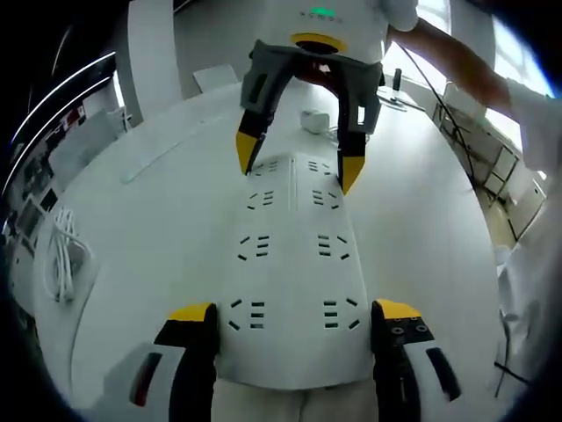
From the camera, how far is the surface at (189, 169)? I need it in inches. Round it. I'd estimate 10 in.
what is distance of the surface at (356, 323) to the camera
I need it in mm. Roughly 87 mm from the viewpoint.
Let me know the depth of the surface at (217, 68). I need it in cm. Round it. Roughly 100 cm.
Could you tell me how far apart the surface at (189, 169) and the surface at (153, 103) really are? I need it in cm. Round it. roughly 255 cm
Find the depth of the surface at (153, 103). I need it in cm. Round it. About 157 cm from the camera.
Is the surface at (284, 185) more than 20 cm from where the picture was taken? No.
